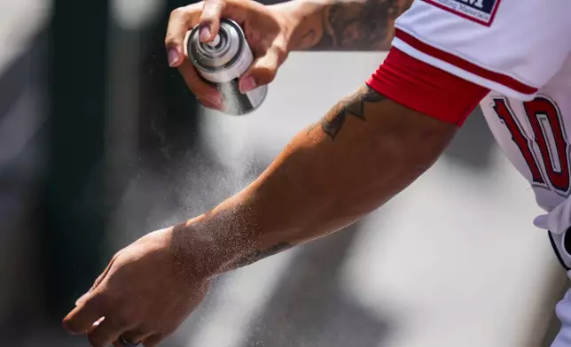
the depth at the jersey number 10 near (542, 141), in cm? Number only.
102.2
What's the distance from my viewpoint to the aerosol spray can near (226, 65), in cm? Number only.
123.5
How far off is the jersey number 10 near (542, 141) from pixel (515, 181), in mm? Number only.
734
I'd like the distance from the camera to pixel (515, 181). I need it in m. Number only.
1.742
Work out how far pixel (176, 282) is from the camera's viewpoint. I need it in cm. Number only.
101.5
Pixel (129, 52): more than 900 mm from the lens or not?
yes
